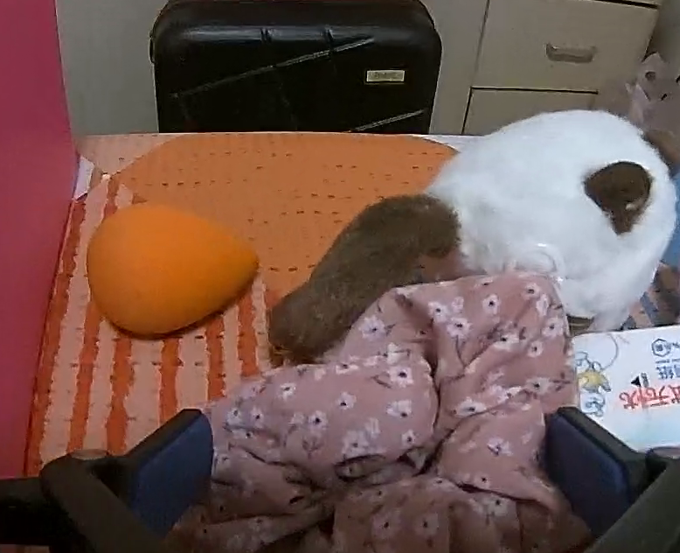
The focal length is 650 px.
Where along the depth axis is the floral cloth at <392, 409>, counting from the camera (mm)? 135 millimeters.
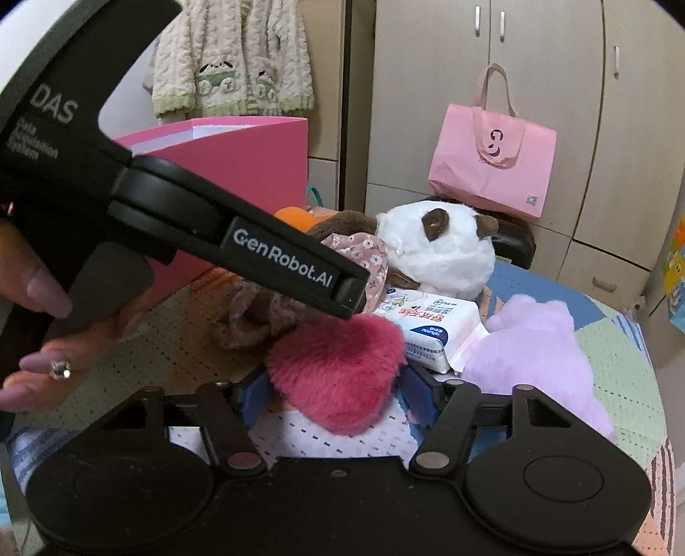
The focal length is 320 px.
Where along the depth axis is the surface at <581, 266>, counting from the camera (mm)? 800 millimeters.
